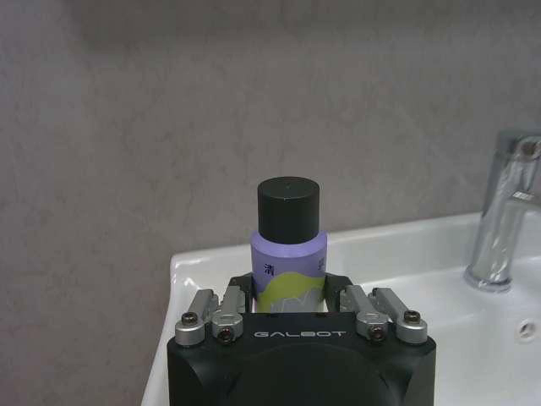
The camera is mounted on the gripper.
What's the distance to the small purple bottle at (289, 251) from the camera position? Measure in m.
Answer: 0.174
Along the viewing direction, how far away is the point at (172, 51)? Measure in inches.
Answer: 13.8
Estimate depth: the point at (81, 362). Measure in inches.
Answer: 17.8
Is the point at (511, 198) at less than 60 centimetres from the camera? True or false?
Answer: true
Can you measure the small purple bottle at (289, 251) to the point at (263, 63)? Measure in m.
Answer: 0.266
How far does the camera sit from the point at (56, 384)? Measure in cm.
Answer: 45.8
